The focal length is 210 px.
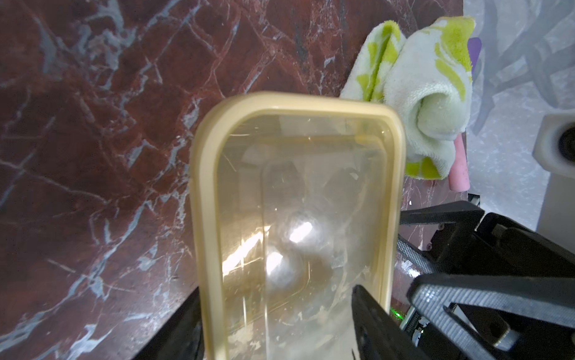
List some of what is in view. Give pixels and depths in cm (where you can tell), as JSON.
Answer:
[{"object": "amber lunch box", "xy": [296, 219]}, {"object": "green-and-white towel", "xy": [431, 90], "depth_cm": 14.9}, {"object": "red marble", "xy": [84, 138], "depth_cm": 9.7}]

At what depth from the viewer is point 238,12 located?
0.128 meters

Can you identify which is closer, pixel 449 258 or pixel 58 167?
pixel 58 167

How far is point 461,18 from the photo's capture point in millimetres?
222

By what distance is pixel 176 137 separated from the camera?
119 millimetres

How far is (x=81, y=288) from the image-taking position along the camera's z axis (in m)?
0.105

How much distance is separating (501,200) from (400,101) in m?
0.485

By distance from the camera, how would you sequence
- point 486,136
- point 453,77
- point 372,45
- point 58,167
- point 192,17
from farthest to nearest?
point 486,136 > point 372,45 > point 453,77 > point 192,17 > point 58,167

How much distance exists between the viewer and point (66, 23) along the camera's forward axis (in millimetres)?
88

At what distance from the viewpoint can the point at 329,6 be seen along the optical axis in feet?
0.545

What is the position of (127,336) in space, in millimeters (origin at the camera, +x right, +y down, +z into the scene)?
(-95, 87, 121)

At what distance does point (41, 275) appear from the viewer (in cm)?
9.6

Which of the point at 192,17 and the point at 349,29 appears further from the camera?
the point at 349,29

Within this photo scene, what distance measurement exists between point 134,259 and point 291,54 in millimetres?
162

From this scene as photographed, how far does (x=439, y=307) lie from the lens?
0.348 feet

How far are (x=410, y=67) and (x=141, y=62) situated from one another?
0.186 metres

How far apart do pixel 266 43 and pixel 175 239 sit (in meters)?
0.134

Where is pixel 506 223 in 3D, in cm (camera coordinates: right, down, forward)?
(16.8, 3.1, 16.3)
